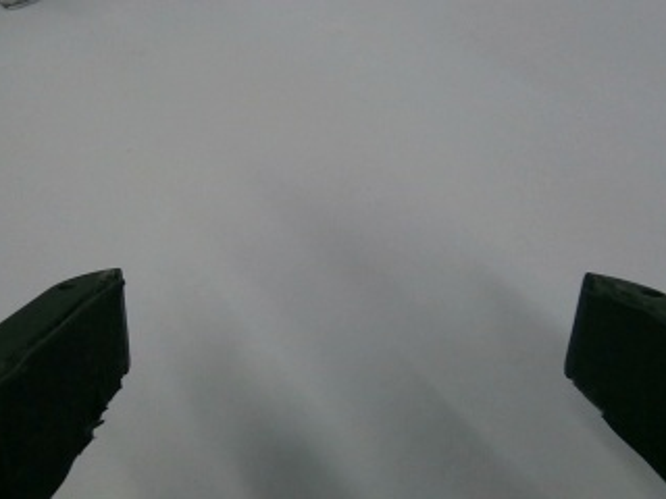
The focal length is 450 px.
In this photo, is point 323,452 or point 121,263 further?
point 121,263

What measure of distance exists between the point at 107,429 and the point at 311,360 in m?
0.061

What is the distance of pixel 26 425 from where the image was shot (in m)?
0.058

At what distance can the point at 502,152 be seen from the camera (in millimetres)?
183

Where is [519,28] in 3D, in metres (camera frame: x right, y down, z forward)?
(0.092, -0.111, 0.232)

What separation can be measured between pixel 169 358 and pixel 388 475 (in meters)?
0.071

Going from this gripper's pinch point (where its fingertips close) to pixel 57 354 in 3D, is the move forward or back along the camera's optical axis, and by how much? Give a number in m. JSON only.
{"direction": "back", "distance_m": 0.048}

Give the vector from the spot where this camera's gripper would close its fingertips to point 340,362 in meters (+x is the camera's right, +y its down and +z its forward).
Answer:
(0.001, 0.025, 0.022)

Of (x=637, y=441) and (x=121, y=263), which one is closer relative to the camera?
(x=637, y=441)

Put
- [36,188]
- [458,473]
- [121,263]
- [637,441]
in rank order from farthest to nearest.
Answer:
[36,188] > [121,263] > [458,473] > [637,441]

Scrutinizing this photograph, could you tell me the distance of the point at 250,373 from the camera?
0.436ft

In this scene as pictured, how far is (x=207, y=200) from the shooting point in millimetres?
171

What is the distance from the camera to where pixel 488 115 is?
19.5cm

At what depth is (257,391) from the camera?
0.426 feet

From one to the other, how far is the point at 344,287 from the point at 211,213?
59 mm

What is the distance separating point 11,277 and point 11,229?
0.91 inches

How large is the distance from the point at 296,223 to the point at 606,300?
10.3 centimetres

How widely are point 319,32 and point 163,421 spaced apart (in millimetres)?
200

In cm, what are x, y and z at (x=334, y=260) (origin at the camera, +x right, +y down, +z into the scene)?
(0.0, 0.4, 15.5)

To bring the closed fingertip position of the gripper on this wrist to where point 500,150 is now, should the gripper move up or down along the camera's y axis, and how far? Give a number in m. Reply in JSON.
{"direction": "up", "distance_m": 0.048}

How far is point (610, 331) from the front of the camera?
3.31 inches

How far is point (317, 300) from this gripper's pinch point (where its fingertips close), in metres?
0.035

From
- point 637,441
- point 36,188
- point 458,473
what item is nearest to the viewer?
point 637,441

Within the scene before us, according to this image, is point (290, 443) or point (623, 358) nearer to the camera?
point (623, 358)

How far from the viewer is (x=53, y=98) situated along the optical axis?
0.208 meters

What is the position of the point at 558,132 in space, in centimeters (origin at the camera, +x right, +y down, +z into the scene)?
(9.1, -4.7, 18.9)

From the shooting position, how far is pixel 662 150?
18.2 cm
